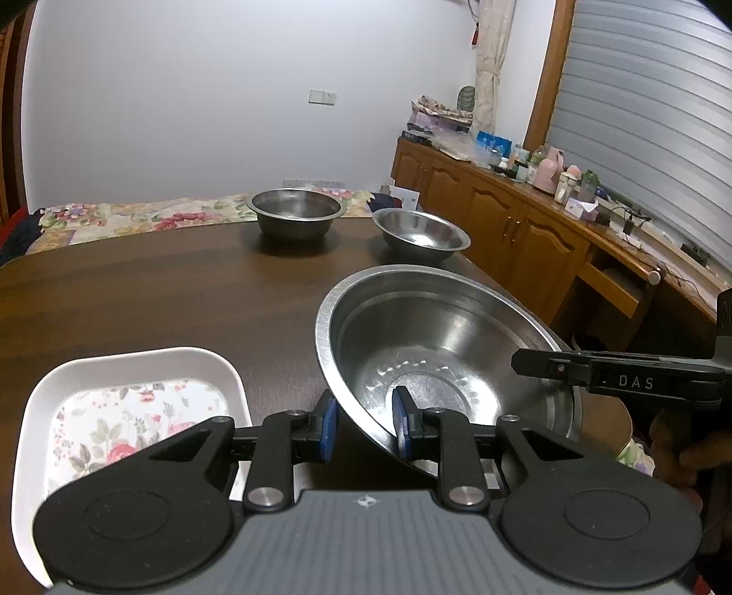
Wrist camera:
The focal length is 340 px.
What's the z-distance of the dark wooden table at (160,302) from the camera?
[A] 19.6 in [B] 10.6 in [C] 67.1 in [D] 36.3 in

B

What's the range from the camera to the large steel bowl at (439,348)?
[A] 9.7 in [B] 20.5 in [C] 90.8 in [D] 43.1 in

A

Does the spot at (491,281) or the spot at (464,364) sit farther from the camera?
[A] the spot at (464,364) [B] the spot at (491,281)

B

The spot at (530,391) or the spot at (424,116): which one is nearer the camera?
[A] the spot at (530,391) [B] the spot at (424,116)

A

Give me the direct distance from the dark wooden table at (160,302) to the large steel bowl at (439,348).
[A] 9.6 in [B] 20.6 in

A

How far back from the spot at (114,274) is the spot at (616,218) along the optical axis?
[A] 55.9 in [B] 36.5 in [C] 15.6 in [D] 23.9 in

B

